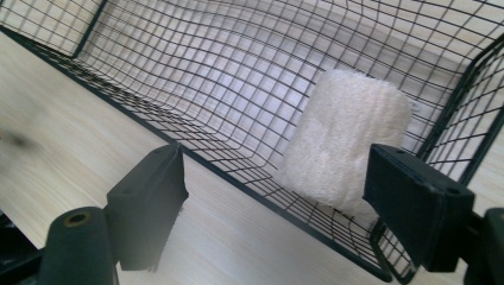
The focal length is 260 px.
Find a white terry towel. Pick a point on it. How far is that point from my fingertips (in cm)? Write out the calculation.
Where the fingertips would meet: at (271, 162), depth ≈ 11.2 cm
White terry towel: at (358, 113), depth ≈ 13.9 cm
Ahead = object depth − fingertip depth = 13.9 − 11.2 = 2.7 cm
Right of the fingertips ≈ 4.9 cm
Down from the fingertips ≈ -2.4 cm
Straight-line distance = √(ahead² + right² + down²) = √(2.7² + 4.9² + (-2.4)²) = 6.1 cm
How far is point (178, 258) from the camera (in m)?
0.226
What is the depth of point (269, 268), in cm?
20.0
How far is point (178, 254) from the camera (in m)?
0.226
